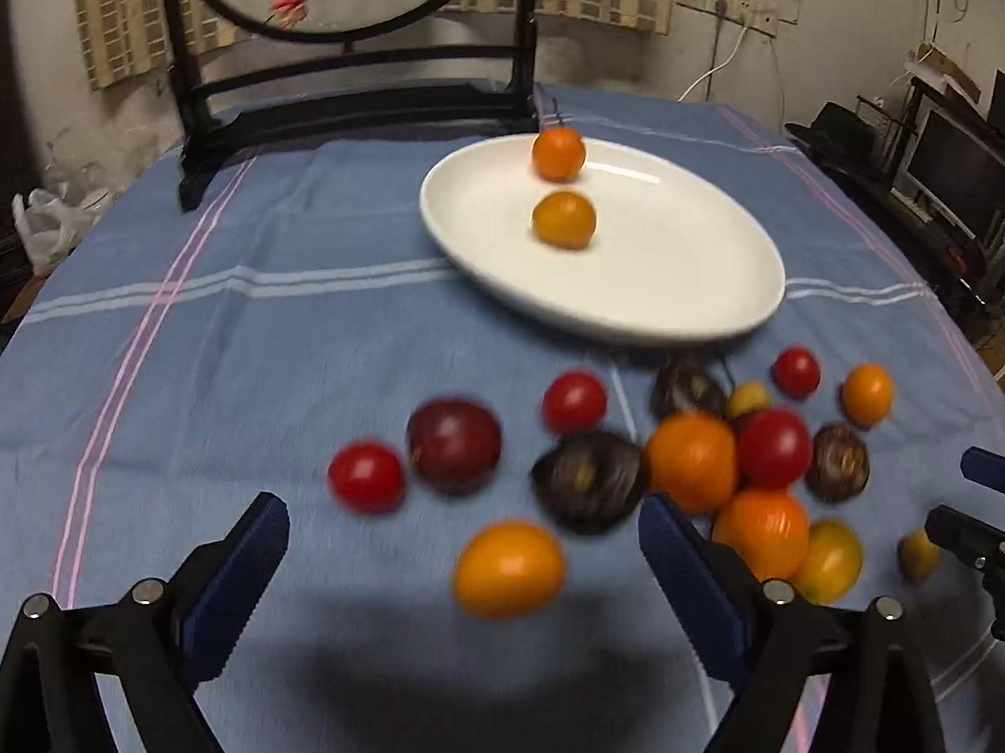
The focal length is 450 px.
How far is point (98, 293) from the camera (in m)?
0.270
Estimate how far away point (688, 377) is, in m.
0.201
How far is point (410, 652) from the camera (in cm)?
14.2
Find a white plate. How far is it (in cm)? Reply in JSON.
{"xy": [727, 304], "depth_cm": 25.6}
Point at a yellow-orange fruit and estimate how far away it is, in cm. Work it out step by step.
Location: (563, 221)
Endpoints: (533, 209), (595, 229)
Apparent size = sqrt((595 - 533)^2 + (229 - 209)^2) = 65 px
True size: about 4.1 cm
Distance = focal length * true size / apparent size = 450 * 4.1 / 65 = 28.4 cm
